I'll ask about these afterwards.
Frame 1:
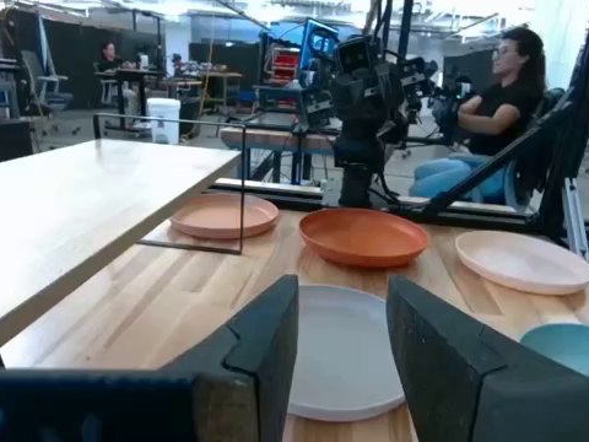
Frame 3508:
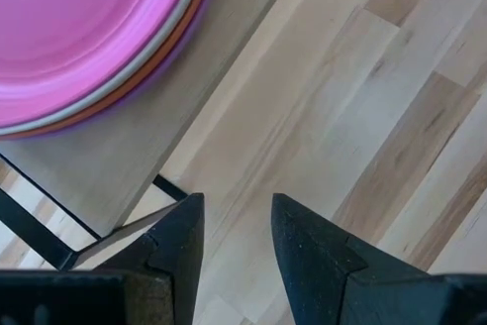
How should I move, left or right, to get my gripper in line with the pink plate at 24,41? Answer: Left, judging by the image.
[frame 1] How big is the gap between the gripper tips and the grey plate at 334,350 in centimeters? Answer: About 28.8 centimeters straight-line.
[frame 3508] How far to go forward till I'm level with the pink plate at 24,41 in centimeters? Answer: Looks like 5.7 centimeters.
